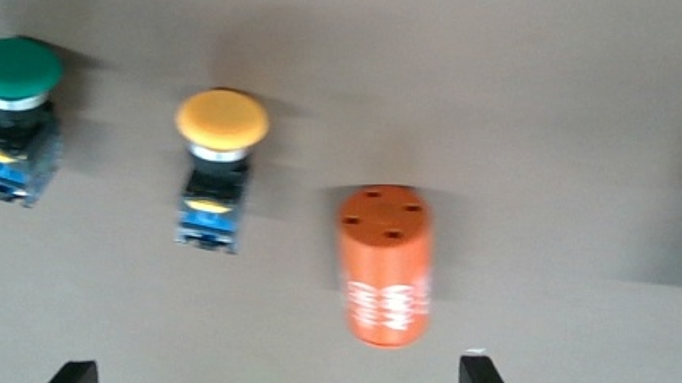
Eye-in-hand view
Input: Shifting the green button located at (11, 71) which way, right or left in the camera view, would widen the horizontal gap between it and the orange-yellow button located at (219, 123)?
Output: left
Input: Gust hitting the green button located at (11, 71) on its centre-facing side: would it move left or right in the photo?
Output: left
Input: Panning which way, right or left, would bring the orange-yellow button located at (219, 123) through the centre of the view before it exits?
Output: left
